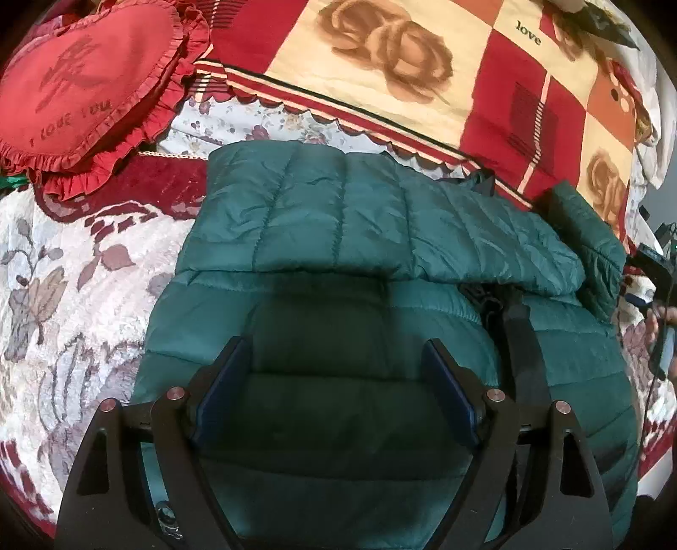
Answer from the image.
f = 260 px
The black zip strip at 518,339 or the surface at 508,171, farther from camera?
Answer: The surface at 508,171.
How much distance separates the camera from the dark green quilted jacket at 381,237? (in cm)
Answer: About 16.4 centimetres.
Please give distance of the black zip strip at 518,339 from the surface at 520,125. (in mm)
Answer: About 362 millimetres.
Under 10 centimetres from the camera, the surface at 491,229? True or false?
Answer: False.
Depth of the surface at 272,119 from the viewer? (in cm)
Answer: About 28.8 centimetres.
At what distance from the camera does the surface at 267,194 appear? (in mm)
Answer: About 173 millimetres.
